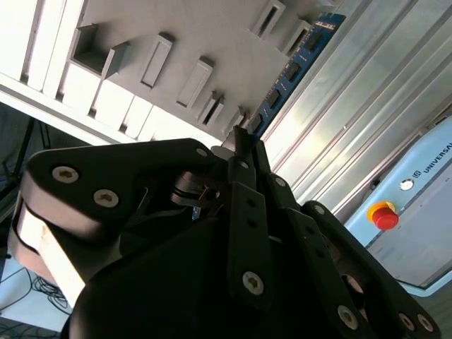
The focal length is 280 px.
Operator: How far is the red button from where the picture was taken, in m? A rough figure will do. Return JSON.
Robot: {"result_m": 0.35}
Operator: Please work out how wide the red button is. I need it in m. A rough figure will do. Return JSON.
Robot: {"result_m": 0.03}
